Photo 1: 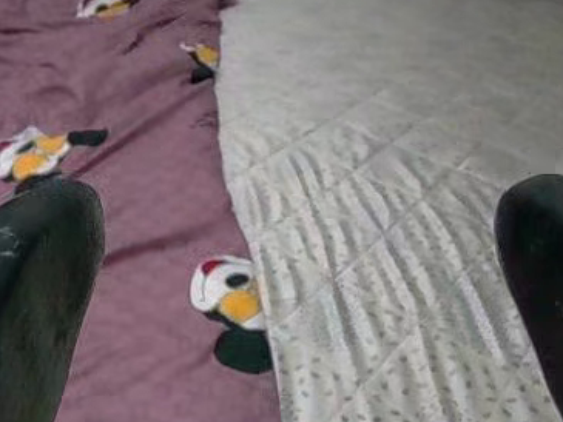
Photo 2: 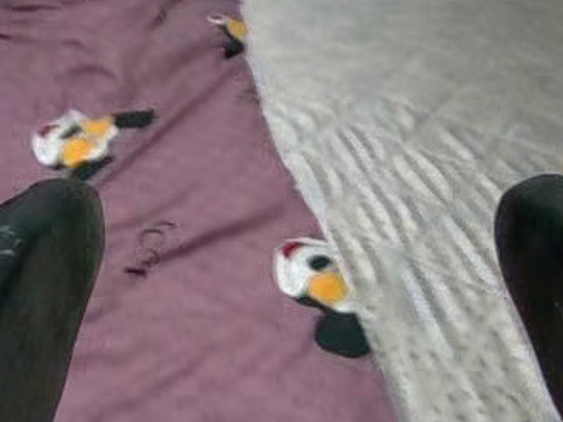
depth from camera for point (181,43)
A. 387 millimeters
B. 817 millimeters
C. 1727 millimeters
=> B.
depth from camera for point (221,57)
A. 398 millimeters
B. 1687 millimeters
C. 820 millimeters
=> C.
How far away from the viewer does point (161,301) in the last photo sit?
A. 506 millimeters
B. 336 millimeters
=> A.
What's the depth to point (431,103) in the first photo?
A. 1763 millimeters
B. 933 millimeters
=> B.
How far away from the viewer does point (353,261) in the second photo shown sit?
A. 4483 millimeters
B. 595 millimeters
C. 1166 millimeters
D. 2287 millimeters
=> B.
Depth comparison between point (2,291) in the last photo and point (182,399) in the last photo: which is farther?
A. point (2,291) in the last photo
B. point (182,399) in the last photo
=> B.
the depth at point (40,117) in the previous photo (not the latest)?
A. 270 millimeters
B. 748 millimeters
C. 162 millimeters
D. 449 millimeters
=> B.
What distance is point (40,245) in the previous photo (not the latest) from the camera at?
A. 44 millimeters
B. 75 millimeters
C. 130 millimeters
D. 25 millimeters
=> B.
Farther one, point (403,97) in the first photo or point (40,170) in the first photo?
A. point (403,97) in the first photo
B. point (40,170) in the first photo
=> A.
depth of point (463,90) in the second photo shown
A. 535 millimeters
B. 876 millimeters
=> B.
